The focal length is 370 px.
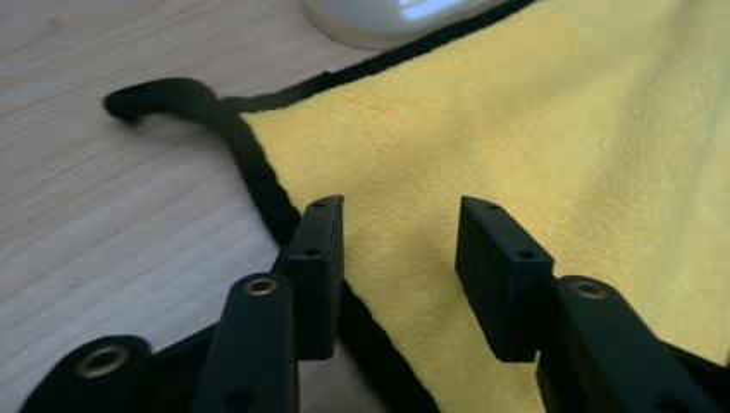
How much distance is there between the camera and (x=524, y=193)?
0.127m

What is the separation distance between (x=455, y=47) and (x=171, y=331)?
15.2 centimetres

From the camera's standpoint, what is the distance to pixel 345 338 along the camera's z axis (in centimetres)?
10.0

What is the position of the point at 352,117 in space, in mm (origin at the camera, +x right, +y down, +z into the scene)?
(-4, -32, 136)

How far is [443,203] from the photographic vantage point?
0.122 metres

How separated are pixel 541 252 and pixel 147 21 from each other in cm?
17.5

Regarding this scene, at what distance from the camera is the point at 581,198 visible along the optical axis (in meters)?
0.129

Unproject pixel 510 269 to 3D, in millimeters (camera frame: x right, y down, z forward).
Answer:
(27, 12, 69)

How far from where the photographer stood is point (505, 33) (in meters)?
0.171

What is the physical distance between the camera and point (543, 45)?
0.170 meters

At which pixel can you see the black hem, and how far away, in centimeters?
(266, 184), 12.0 centimeters

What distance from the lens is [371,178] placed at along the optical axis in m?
0.125

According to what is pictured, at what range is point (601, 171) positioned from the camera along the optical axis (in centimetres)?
13.6

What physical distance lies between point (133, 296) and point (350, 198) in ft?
0.222

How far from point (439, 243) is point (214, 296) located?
68 mm

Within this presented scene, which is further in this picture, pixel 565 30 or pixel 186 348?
pixel 565 30

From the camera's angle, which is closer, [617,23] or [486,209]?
[486,209]

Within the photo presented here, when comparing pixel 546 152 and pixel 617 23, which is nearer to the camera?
pixel 546 152
